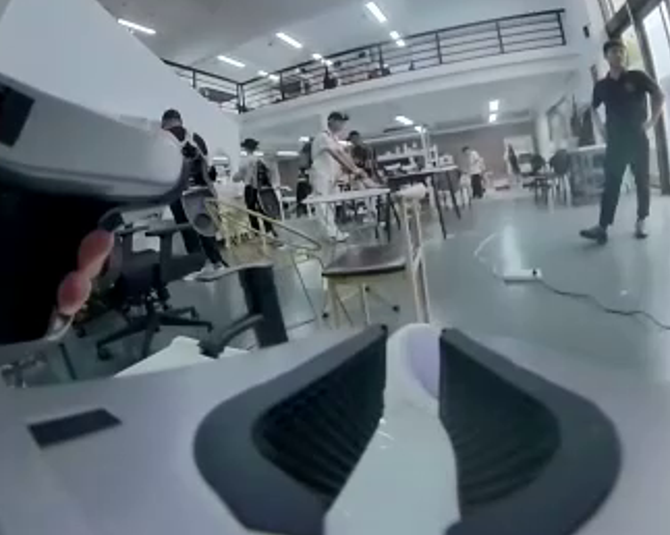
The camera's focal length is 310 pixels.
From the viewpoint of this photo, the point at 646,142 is 141.5 cm away.
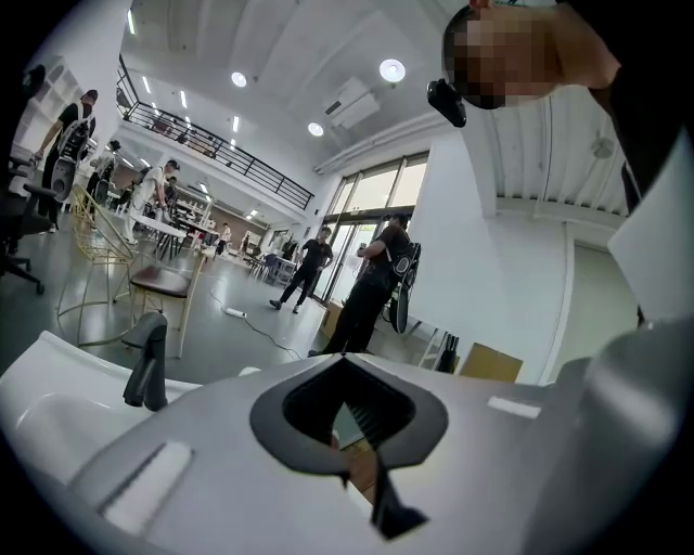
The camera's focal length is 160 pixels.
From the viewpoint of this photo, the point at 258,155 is 458.4 cm away.
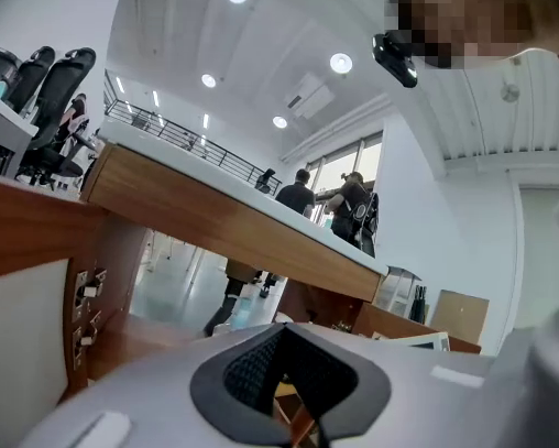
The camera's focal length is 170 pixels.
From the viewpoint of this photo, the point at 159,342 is 26.4 cm away.
